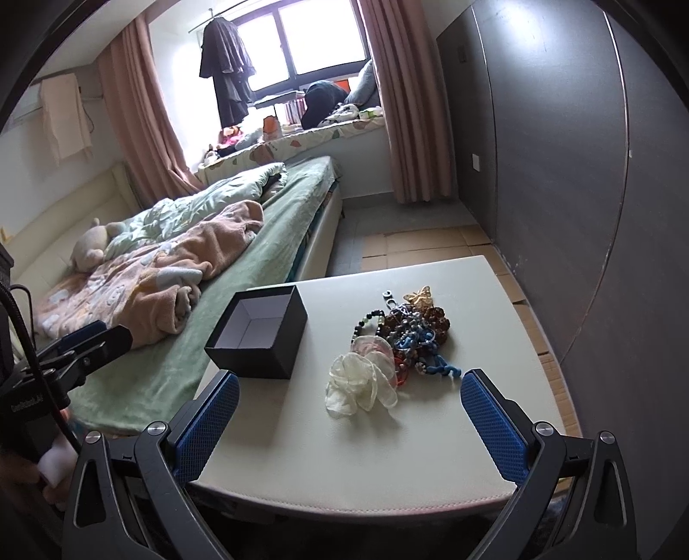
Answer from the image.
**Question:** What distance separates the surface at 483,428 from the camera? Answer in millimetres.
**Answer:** 81 mm

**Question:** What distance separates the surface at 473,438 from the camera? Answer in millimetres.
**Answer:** 203 mm

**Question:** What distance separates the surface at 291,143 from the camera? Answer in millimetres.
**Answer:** 1586 mm

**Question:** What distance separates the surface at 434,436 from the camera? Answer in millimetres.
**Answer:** 218 mm

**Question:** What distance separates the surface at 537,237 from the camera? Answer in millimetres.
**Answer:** 725 mm

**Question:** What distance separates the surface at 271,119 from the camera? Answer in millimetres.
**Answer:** 1552 mm

